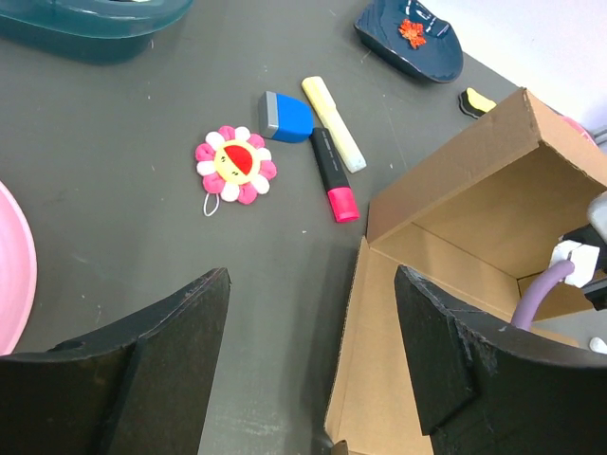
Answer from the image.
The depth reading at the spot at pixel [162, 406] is 86 mm.
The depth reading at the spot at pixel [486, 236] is 416 mm.
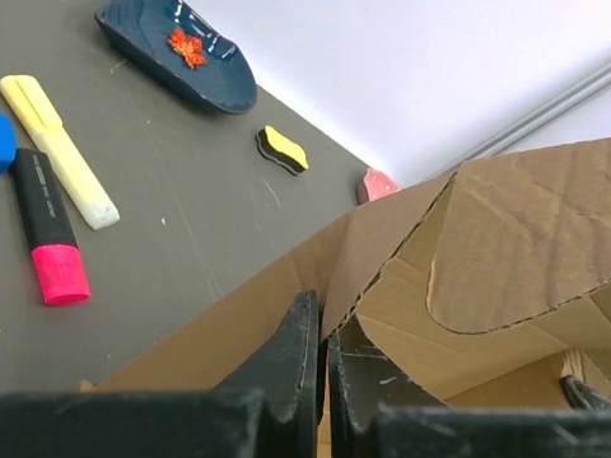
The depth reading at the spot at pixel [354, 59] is 718 mm.
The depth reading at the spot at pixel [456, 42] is 735 mm.
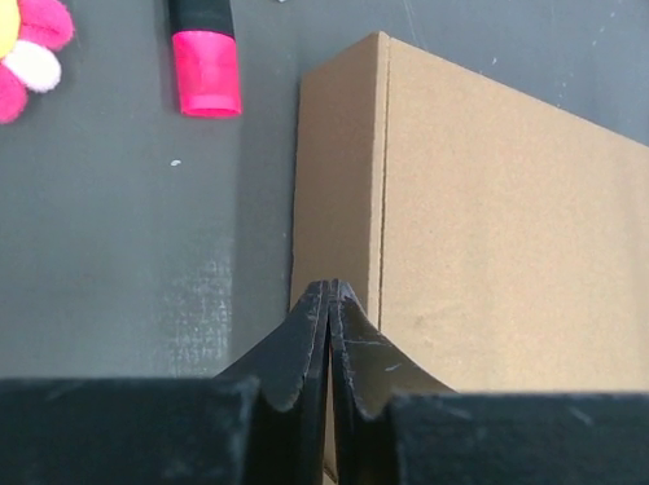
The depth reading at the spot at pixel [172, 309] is 208 mm.
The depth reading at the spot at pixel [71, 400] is 34 mm.
